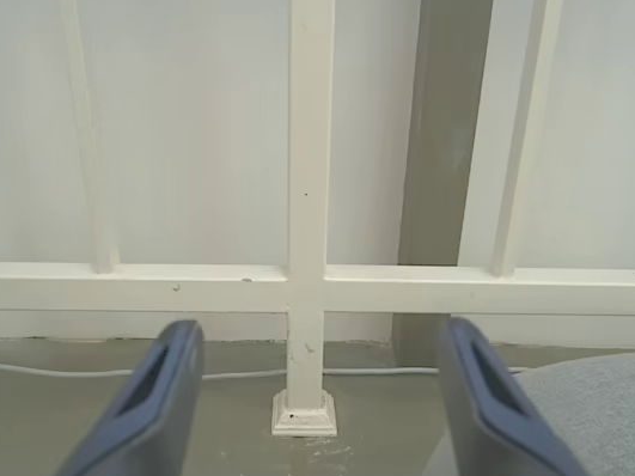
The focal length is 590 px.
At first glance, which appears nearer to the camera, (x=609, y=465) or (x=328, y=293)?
(x=609, y=465)

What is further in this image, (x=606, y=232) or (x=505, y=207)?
(x=606, y=232)

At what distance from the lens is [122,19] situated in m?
0.743

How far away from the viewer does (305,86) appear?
0.531 metres

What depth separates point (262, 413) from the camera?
67.1 cm

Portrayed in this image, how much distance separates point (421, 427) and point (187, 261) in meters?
0.407

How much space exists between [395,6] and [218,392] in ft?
1.738

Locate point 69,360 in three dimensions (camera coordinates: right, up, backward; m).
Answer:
(-0.342, -0.169, -0.784)

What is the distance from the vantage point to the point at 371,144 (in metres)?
0.821

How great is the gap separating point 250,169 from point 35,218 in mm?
315

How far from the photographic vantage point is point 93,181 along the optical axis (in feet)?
1.824

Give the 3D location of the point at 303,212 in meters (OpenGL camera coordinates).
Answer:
(-0.015, 0.023, -0.569)

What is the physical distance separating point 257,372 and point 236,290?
208mm

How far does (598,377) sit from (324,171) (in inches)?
12.54

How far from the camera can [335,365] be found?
0.791 metres

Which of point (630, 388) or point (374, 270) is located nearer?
point (630, 388)

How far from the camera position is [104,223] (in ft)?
1.876

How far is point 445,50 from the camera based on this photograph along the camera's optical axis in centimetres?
70.6

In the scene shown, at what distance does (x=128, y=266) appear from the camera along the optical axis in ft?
1.981

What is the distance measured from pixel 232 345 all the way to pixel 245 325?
38mm

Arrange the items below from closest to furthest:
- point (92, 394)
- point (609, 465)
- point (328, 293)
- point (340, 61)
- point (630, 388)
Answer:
point (609, 465) < point (630, 388) < point (328, 293) < point (92, 394) < point (340, 61)

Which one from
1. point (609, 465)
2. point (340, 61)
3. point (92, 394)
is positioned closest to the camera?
point (609, 465)

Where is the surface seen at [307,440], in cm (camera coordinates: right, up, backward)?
(-1.1, -22.2, -62.7)
